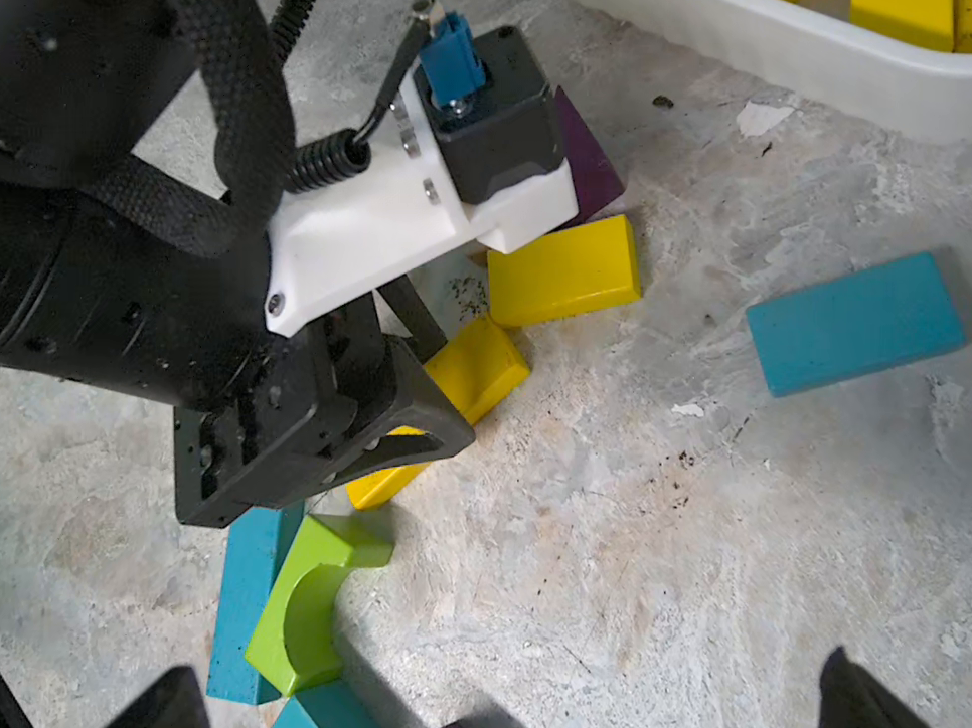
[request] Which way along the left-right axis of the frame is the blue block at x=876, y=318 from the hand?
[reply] right
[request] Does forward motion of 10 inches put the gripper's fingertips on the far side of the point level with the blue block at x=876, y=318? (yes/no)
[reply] yes
